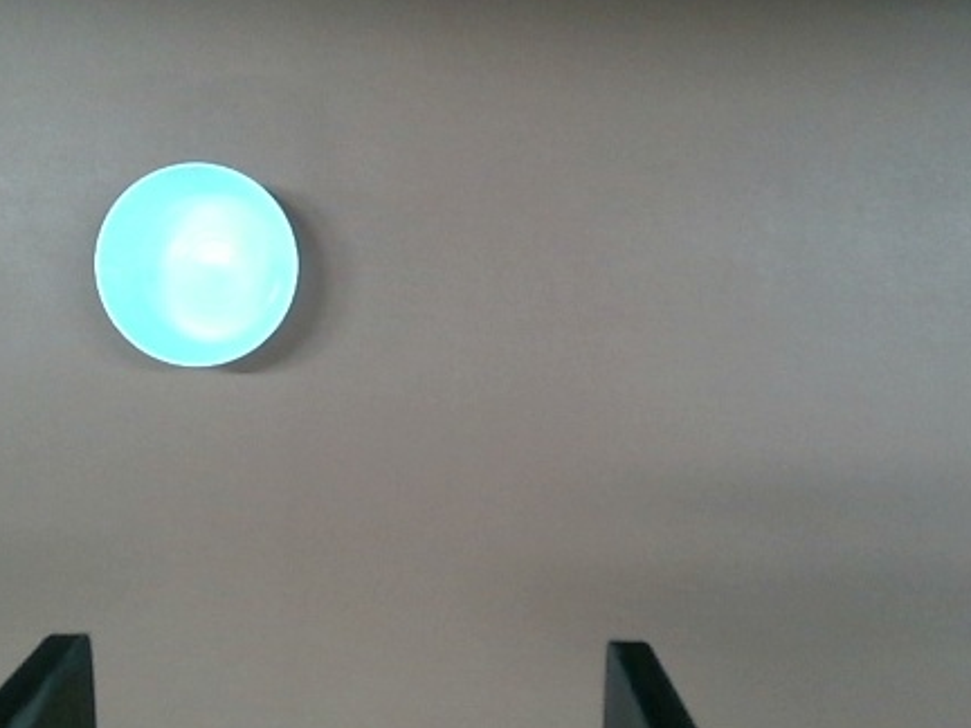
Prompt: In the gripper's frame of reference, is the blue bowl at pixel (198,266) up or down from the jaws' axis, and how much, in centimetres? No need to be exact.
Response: up 6

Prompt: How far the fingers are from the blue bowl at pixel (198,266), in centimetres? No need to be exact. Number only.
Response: 42

